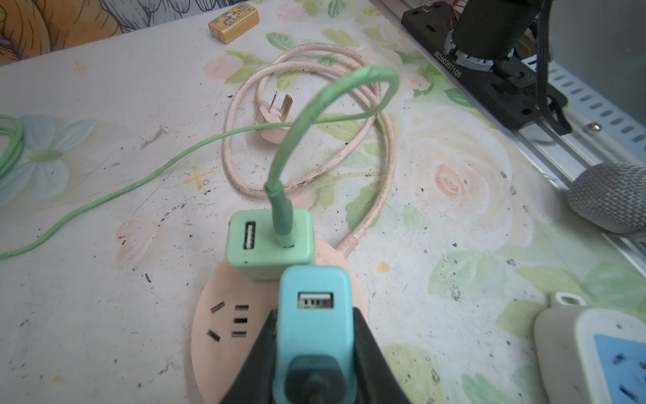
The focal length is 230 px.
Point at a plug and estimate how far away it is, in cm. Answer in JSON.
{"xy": [315, 376], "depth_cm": 6.7}
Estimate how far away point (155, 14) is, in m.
0.36
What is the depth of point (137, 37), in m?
0.30
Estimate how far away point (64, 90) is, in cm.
25.7
